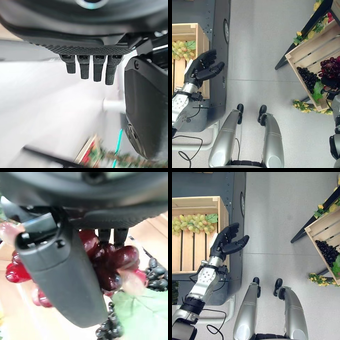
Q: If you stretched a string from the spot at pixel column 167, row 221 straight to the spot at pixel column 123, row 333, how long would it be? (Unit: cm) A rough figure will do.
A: The spot at pixel column 167, row 221 and the spot at pixel column 123, row 333 sit about 23 cm from each other.
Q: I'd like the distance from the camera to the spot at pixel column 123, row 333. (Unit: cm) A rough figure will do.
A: Measured from the camera, the spot at pixel column 123, row 333 is 18 cm away.
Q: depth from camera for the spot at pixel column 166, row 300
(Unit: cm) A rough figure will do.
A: In this image, the depth of the spot at pixel column 166, row 300 is roughly 13 cm.
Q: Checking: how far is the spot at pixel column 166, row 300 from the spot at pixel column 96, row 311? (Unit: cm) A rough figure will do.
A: Measured in 3D, the distance from the spot at pixel column 166, row 300 to the spot at pixel column 96, row 311 is 12 cm.
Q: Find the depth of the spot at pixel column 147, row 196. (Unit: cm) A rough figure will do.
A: From the look of it, the spot at pixel column 147, row 196 is 5 cm from the camera.
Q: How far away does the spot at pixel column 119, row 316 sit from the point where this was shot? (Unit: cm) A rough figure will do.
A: From the lens, the spot at pixel column 119, row 316 is about 15 cm away.
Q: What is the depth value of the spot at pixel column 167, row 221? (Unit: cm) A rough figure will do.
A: The spot at pixel column 167, row 221 is at a depth of 21 cm.
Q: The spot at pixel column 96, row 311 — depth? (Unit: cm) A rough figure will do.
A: The distance from the camera to the spot at pixel column 96, row 311 comes out to 7 cm.
